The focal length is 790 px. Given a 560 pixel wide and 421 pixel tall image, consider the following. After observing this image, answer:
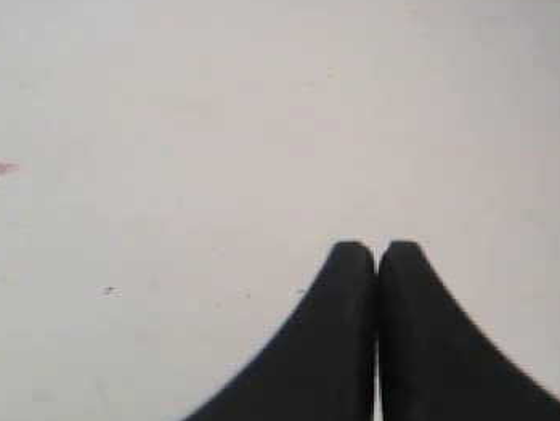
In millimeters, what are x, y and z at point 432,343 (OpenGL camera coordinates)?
(16, -14, -86)

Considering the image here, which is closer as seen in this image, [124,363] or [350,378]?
[350,378]

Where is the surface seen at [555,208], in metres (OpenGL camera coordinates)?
(0.142, 0.001, -0.398)

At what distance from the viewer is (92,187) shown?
1.461ft

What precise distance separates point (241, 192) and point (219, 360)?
0.360 feet

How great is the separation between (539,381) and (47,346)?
0.210m

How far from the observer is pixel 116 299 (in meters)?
0.382

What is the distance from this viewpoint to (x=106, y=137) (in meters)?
0.481

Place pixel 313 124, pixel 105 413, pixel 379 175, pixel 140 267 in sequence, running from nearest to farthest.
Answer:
pixel 105 413 < pixel 140 267 < pixel 379 175 < pixel 313 124

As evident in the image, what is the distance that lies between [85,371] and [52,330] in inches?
1.20

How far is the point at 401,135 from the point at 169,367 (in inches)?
7.53

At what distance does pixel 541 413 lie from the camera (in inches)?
2.78

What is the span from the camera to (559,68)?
1.629ft

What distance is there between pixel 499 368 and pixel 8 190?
1.337 ft

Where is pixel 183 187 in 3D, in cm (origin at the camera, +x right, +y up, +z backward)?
(-5.2, 1.3, -43.9)

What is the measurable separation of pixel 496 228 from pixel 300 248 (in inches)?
3.87

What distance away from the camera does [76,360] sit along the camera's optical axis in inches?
14.07

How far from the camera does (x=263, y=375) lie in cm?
8.1

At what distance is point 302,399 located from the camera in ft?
0.249

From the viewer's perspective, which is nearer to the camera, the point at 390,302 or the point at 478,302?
the point at 390,302

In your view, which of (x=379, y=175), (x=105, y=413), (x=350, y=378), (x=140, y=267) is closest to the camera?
(x=350, y=378)

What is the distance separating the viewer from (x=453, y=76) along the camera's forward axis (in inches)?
19.70

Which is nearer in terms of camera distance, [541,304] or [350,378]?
[350,378]
